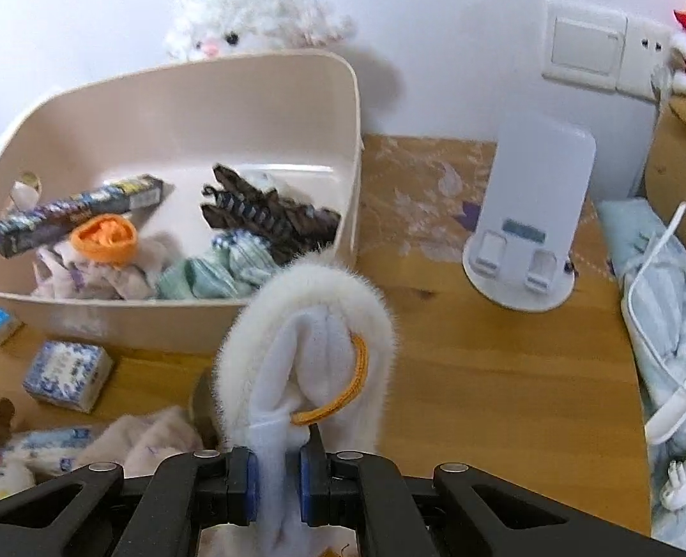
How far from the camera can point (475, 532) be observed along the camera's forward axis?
0.062m

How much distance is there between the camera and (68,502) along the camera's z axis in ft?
0.201

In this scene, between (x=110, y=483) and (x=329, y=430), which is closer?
(x=110, y=483)

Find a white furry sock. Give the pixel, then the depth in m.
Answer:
(305, 337), 0.112 m

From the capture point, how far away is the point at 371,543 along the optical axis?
0.059 meters

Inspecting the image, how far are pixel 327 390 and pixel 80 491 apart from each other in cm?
7.6

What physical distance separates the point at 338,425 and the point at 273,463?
25 millimetres

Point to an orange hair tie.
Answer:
(340,388)

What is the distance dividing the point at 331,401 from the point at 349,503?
3.7 centimetres

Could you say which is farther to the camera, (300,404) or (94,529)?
(300,404)

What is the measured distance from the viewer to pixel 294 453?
0.349ft

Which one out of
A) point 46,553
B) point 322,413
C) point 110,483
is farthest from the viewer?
point 322,413

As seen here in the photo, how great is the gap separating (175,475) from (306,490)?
0.032m

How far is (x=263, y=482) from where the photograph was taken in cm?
10.0

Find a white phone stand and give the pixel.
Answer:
[532,222]

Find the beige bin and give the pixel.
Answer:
(327, 88)

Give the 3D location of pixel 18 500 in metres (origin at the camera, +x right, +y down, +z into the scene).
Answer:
(-0.069, 0.048, 0.053)

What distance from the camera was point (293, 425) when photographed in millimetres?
109

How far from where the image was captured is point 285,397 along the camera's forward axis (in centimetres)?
11.1

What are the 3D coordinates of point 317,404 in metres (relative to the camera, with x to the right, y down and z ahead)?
(-0.007, 0.038, 0.115)

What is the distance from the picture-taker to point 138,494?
7.2cm
